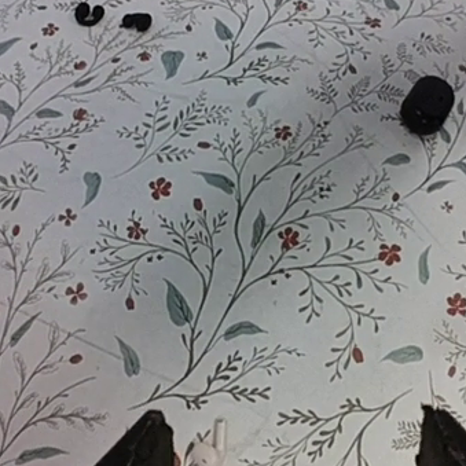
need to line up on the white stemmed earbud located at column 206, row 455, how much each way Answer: 52 millimetres to the left and 154 millimetres down
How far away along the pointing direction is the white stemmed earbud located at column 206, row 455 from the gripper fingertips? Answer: about 91 millimetres
